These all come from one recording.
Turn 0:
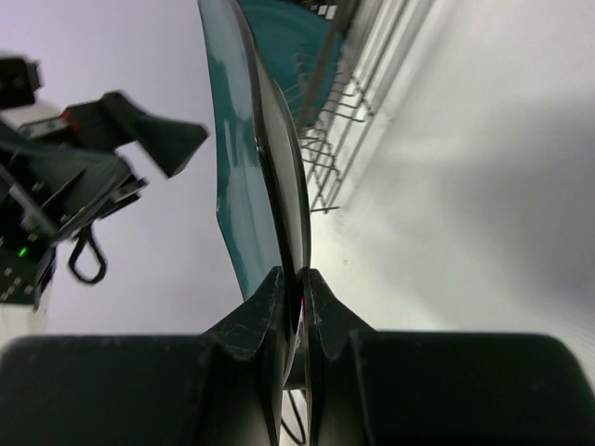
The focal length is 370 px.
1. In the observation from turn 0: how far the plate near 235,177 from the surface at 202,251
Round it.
About 62 cm
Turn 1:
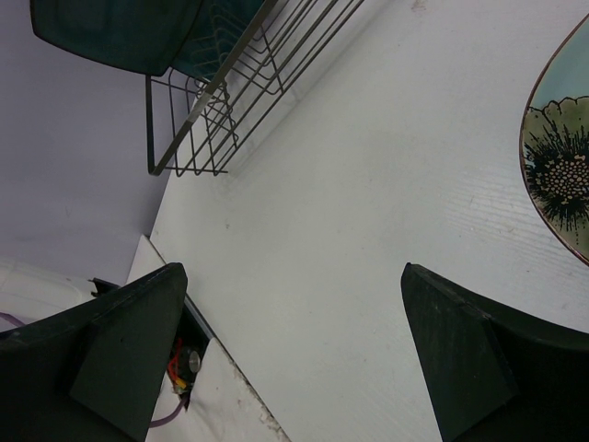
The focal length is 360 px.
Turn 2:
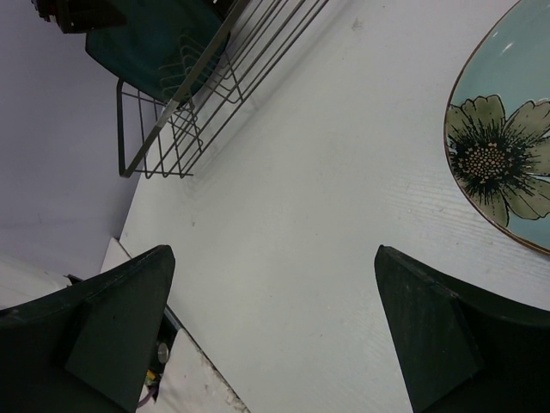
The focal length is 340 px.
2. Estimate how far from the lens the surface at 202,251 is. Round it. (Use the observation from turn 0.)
About 79 cm
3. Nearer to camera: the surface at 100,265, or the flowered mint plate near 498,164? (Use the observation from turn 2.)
The flowered mint plate near 498,164
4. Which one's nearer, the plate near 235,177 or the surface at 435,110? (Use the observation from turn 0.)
The plate near 235,177
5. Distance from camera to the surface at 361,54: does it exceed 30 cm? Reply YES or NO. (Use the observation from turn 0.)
YES
